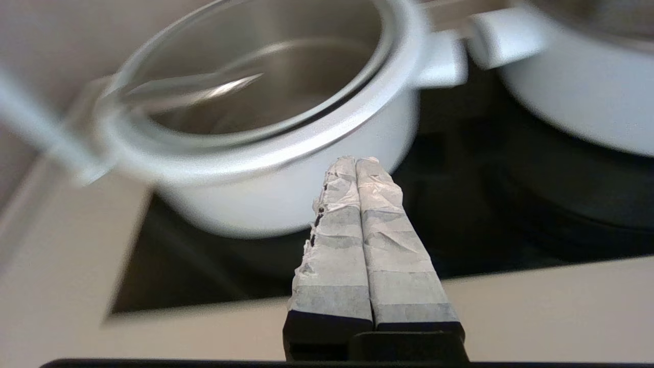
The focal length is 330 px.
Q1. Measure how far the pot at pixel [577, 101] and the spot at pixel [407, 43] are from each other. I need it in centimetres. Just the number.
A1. 17.4

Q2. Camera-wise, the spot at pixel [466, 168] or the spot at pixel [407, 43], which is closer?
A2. spot at pixel [407, 43]

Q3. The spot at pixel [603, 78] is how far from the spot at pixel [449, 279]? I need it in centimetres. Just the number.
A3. 21.7

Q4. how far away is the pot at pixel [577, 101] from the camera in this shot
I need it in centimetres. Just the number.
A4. 31.6

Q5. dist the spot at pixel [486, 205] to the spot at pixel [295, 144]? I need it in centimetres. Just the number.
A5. 19.6

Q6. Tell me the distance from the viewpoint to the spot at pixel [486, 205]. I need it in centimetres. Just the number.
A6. 31.9

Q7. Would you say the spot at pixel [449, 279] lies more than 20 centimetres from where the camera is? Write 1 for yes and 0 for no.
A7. 1

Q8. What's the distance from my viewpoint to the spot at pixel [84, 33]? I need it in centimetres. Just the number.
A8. 54.7

